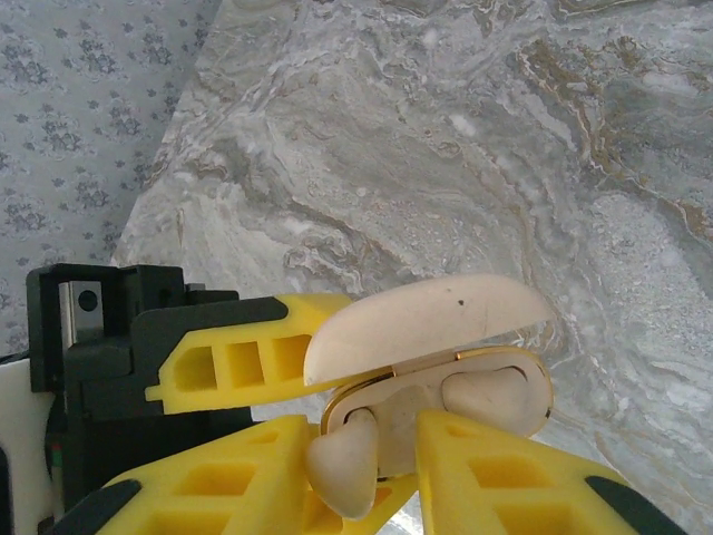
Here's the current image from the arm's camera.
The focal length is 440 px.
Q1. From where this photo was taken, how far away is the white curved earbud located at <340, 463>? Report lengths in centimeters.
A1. Around 8.5 cm.

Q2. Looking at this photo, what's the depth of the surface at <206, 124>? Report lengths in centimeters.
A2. Around 57.8 cm.

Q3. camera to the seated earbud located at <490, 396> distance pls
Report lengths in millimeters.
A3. Around 94 mm.

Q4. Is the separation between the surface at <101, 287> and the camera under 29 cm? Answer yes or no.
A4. Yes.

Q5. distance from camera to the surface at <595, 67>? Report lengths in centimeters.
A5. Around 35.4 cm.

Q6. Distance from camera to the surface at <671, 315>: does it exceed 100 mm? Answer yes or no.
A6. Yes.

